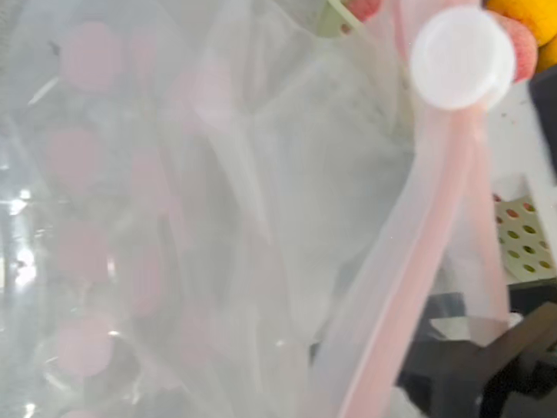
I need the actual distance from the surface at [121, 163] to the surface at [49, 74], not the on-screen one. Approx. 7 centimeters
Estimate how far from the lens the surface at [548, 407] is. Approx. 12 centimeters
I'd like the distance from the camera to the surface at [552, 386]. Approx. 14 centimeters
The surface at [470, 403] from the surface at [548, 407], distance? Approx. 2 centimeters
